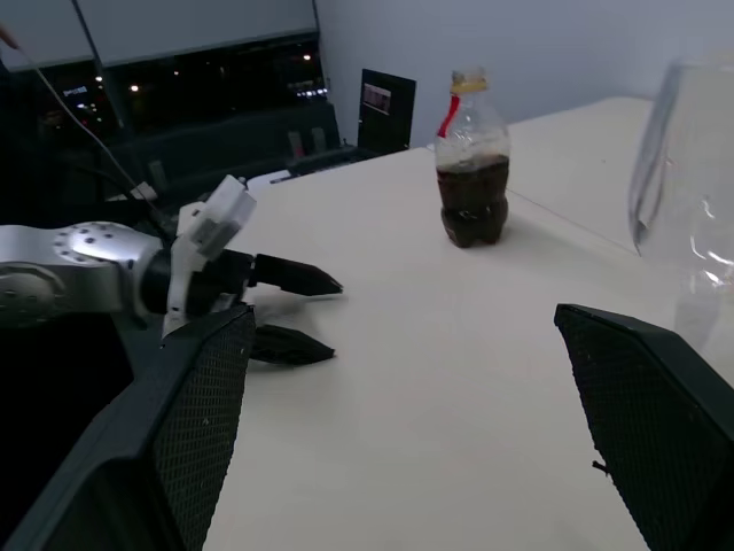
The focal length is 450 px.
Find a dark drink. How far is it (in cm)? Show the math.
Pixel: (471, 207)
Edge pixels: (472, 69), (472, 245)
Apparent span = 245 - 69 = 176 px
True span ≈ 15.4 cm
Distance = focal length · true span / apparent span = 450 · 15.4 / 176 = 39.4 cm
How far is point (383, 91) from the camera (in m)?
0.931
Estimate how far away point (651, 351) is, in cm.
7.1
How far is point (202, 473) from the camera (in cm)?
7.1
